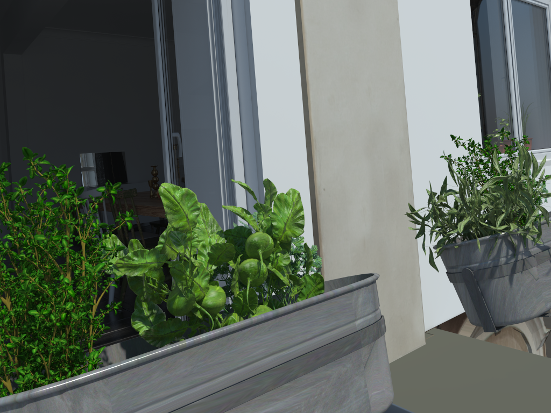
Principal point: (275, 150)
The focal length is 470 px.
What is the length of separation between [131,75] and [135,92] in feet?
0.91

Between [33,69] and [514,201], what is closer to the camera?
[514,201]

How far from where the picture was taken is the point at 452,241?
0.93m

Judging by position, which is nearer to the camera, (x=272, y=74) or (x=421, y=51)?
(x=272, y=74)

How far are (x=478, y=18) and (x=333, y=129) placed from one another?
1.89 m

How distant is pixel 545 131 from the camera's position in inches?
150

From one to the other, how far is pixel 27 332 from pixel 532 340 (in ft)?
11.3

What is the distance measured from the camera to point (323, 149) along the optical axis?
192 cm

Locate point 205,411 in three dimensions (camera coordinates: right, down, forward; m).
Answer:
(-0.06, 0.23, 0.42)

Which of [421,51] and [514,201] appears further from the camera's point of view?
[421,51]

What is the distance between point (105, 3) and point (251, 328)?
6384 millimetres

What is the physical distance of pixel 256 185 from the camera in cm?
187

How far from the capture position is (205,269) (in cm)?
51

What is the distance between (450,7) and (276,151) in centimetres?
159

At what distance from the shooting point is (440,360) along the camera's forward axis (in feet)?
6.83

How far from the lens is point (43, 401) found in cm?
36

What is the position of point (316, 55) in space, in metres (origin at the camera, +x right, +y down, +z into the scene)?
(0.17, -0.39, 1.93)

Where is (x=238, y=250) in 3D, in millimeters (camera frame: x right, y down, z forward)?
(-46, 125, 585)

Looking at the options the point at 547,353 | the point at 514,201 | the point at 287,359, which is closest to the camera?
the point at 287,359

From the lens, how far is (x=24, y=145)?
654 cm

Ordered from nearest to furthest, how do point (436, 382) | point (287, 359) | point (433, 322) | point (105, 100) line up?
point (287, 359)
point (436, 382)
point (433, 322)
point (105, 100)

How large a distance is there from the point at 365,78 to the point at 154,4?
1107 millimetres

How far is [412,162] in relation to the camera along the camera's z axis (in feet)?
8.00
